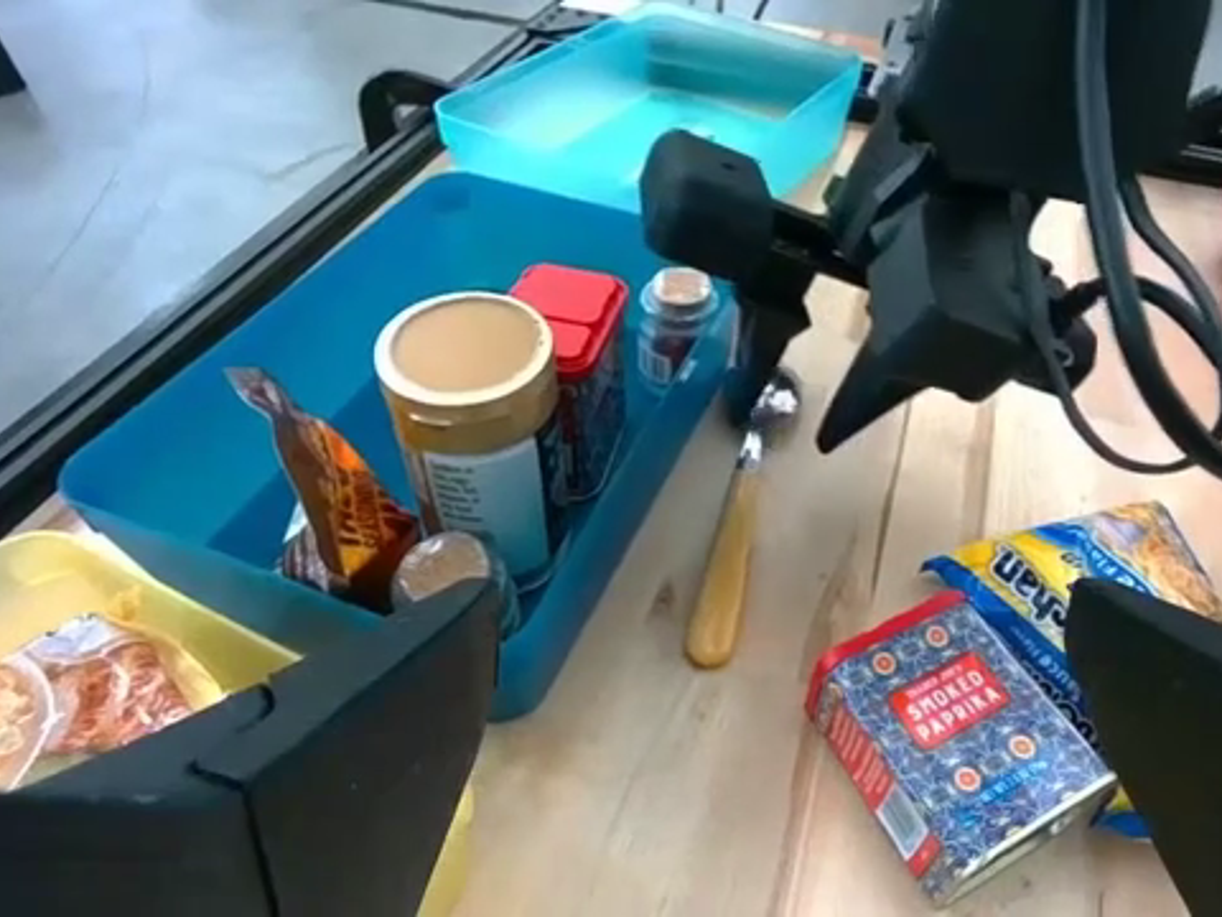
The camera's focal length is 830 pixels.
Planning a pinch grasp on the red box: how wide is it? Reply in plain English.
The true width of the red box is 2.8in.
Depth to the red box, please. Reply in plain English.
The depth at the red box is 10.4in.
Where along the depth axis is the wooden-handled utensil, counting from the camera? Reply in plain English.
From the lens, the wooden-handled utensil is about 13.9in away.
